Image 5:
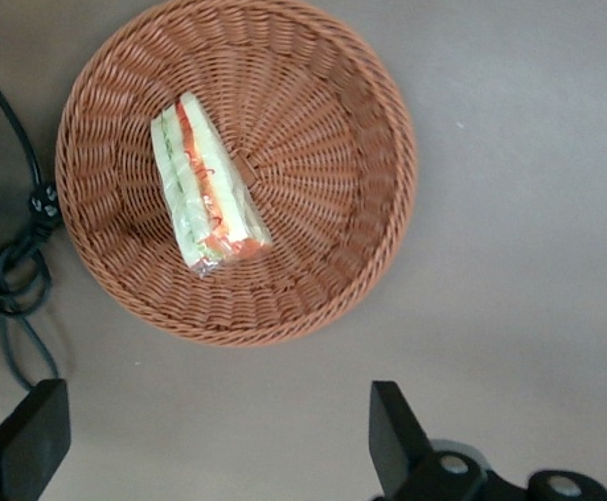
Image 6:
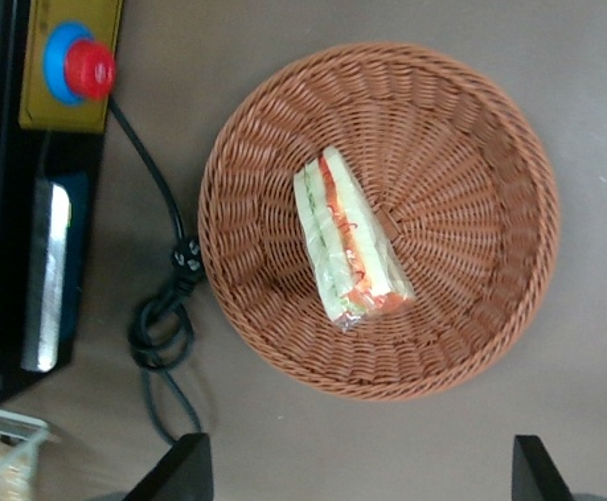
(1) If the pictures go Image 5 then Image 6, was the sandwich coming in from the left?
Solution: Yes
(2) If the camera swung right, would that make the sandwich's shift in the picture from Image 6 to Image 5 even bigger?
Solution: Yes
